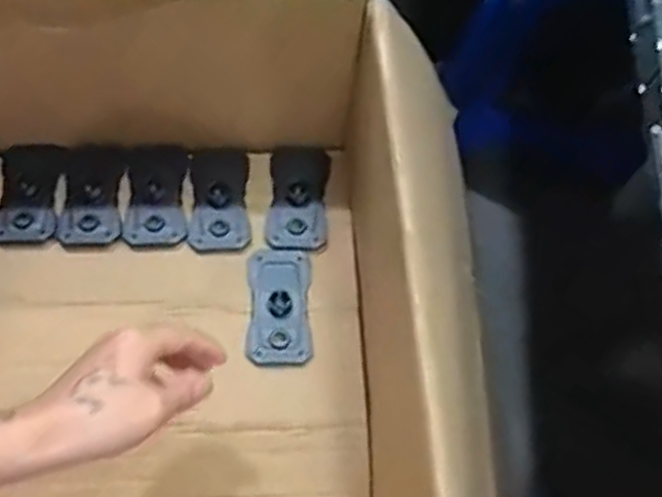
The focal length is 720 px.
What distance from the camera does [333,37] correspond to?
23.04 inches

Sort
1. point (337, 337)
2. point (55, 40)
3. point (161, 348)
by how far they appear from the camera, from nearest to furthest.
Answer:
point (161, 348), point (55, 40), point (337, 337)

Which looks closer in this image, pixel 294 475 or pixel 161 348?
pixel 161 348

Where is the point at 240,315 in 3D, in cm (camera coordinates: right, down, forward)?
(-8.4, 6.3, 67.1)

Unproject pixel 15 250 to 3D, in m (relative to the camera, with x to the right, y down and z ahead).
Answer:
(-0.304, 0.002, 0.682)

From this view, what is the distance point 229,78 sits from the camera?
0.661 m

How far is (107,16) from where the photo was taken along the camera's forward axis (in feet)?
1.911

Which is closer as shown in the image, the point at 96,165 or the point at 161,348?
the point at 161,348

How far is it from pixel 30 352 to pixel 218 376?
0.181m

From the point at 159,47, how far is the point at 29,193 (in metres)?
0.204

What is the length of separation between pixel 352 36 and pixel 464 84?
1.269ft

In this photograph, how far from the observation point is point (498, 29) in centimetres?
88.5

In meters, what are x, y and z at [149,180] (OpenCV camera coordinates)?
(-0.182, -0.068, 0.713)

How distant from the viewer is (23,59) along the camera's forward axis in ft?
2.048

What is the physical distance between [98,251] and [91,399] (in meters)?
0.304

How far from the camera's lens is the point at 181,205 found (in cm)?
70.7

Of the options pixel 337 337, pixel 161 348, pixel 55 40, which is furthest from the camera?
pixel 337 337

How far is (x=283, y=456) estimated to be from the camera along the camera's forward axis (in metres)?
0.637

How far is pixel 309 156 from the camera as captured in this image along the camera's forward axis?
29.32 inches

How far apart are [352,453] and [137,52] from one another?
0.402 m

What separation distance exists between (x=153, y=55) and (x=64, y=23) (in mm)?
81

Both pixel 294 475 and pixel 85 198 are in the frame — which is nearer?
pixel 294 475

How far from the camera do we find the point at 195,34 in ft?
1.977
